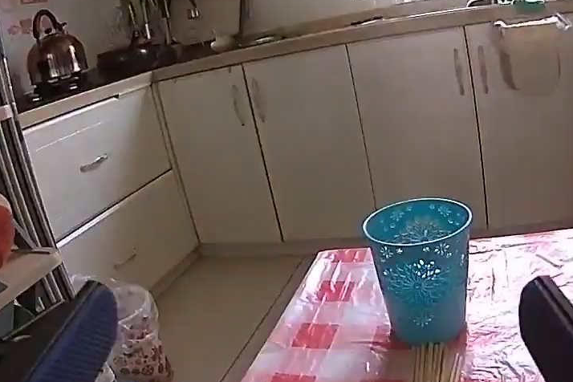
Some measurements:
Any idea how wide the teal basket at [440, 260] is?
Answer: Around 11.0 centimetres, I'd say.
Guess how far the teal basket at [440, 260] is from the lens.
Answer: That's 54.2 centimetres.
